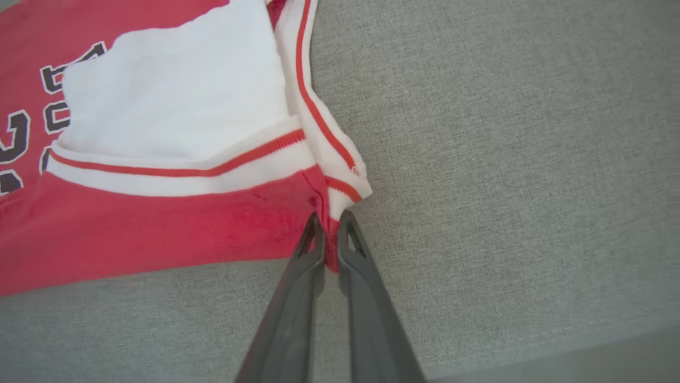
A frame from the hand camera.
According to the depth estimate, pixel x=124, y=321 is 15.2 centimetres from the camera.
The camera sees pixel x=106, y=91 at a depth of 16.0 centimetres.
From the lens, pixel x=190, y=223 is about 15.6 centimetres away.
